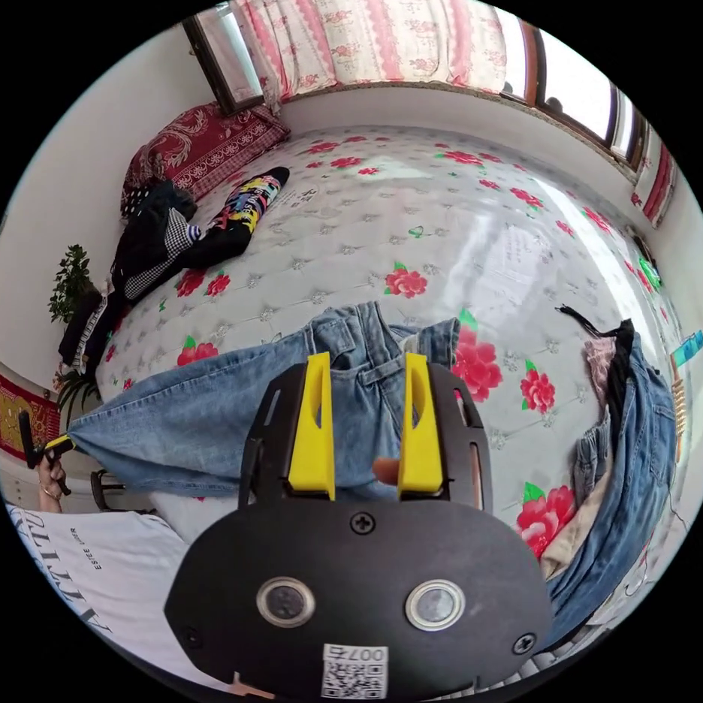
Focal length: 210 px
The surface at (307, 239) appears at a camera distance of 54.4 cm.
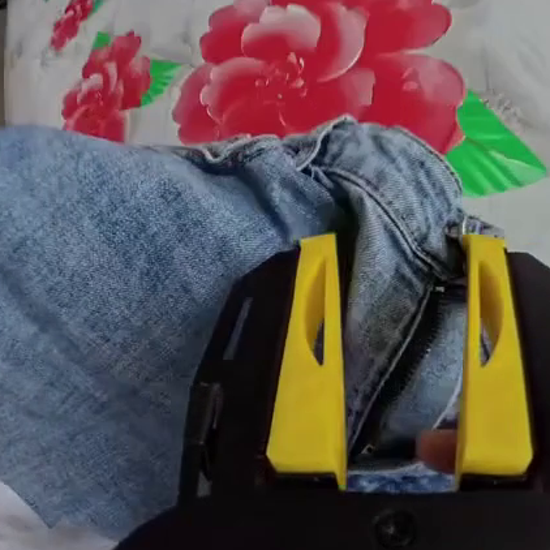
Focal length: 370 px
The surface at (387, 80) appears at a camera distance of 20.9 cm.
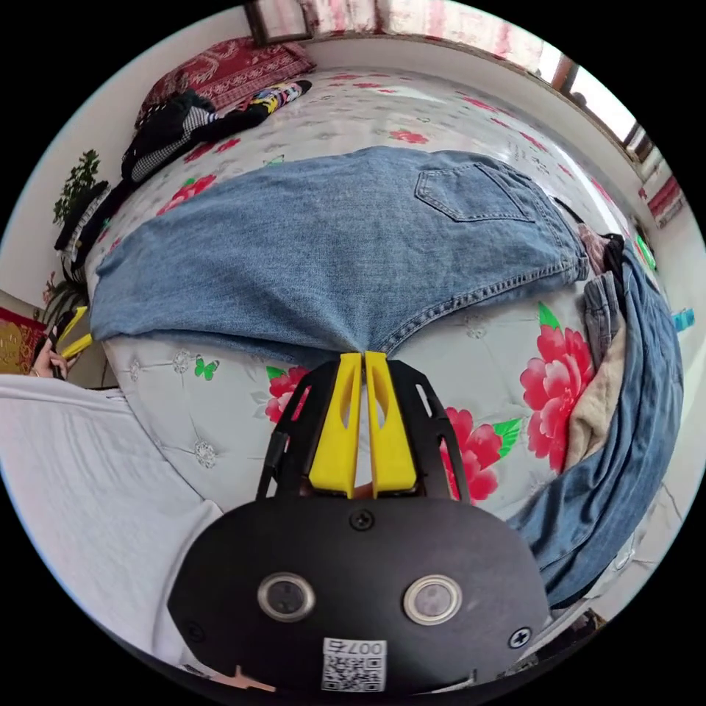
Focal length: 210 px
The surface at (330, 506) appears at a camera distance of 4.8 cm.
